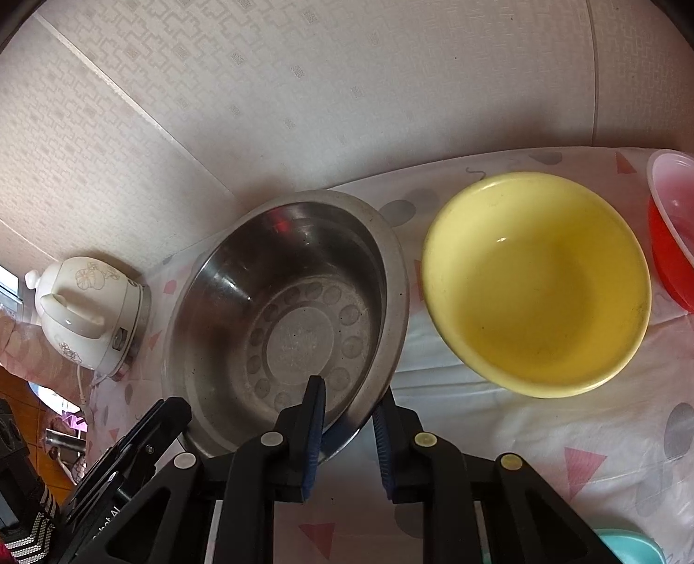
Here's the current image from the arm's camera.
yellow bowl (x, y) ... (535, 286)
